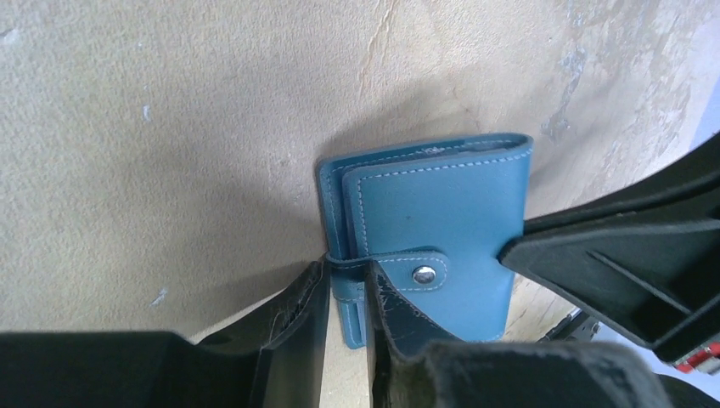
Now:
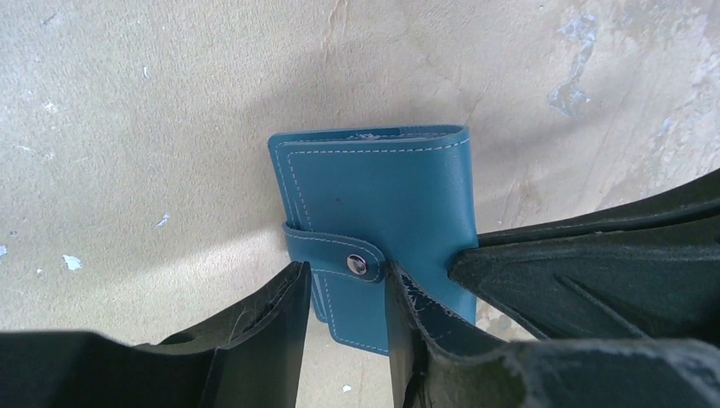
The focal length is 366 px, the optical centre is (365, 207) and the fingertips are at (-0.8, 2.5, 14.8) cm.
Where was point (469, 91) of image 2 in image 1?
[484, 123]
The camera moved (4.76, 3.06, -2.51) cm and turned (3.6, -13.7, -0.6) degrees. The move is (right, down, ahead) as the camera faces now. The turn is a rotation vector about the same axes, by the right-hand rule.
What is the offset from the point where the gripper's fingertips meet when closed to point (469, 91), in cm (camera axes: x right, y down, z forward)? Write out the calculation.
Match in image 1: (484, 123)
Lens distortion: small
Corrected for the turn = (484, 123) rotated by (-3.6, 13.7, 0.6) degrees = (590, 141)
Shift in x = 590 - 469 = 121 px
Pixels from centre = 590 - 365 = 225 px
Depth = (focal length · move right - pixels from centre · move ahead) / shift = (366 · 4.76 - 225 · (-2.51)) / 121 = (1742.16 - (-564.75)) / 121 = 2306.91 / 121 = 19.1 cm
Right of the camera = (x - centre x) · depth / focal length = (469 - 365) · 19.1 / 366 = 5.4 cm
Down from the camera = (y - centre y) · depth / focal length = (91 - 207) · 19.1 / 366 = -6.1 cm
From the fingertips = (right, down, depth) - fingertips = (5.4, -6.1, 19.1) - (-0.8, 2.5, 14.8) = (6.2, -8.6, 4.3) cm
Would closing now pinch that exact spot? no
